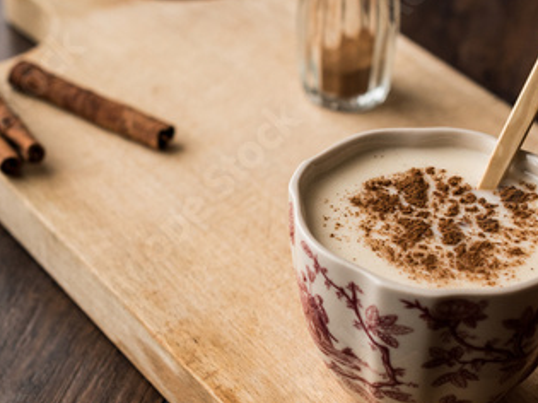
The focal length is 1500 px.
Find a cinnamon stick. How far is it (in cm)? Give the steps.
Pixel: (91, 106)
Edges: (11, 70), (169, 140)
Size in the image = sqrt((169 - 11)^2 + (140 - 70)^2) = 173 px
True size ≈ 7.0 cm
Distance from the camera = focal length * true size / size in the image = 1500 * 7.0 / 173 = 60.7 cm
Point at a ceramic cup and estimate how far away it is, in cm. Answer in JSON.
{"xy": [432, 323], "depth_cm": 41.9}
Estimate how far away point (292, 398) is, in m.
0.478
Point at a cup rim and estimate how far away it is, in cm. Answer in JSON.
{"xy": [453, 291], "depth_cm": 41.2}
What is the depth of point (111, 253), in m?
0.535
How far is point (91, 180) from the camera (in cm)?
57.3
